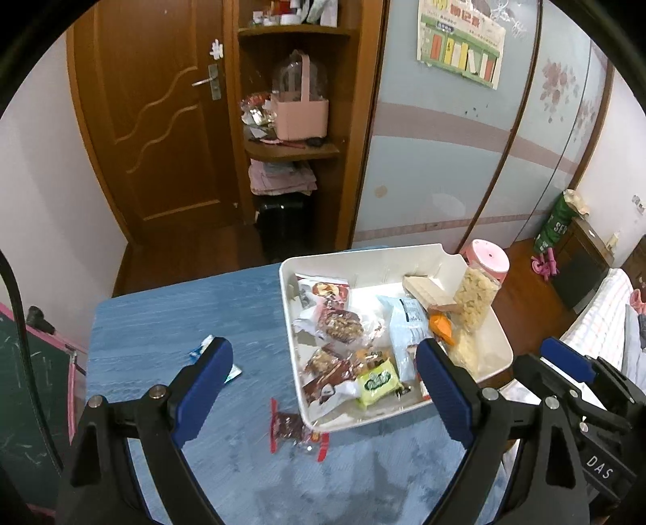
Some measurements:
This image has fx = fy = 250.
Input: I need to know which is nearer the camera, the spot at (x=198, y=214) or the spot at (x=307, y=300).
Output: the spot at (x=307, y=300)
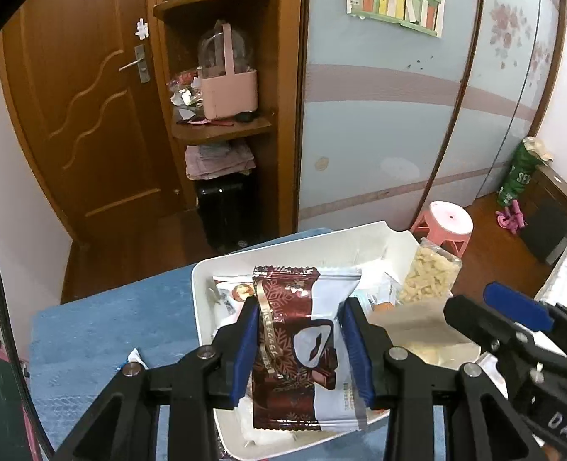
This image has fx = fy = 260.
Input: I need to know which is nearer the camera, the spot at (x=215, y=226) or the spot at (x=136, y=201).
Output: the spot at (x=215, y=226)
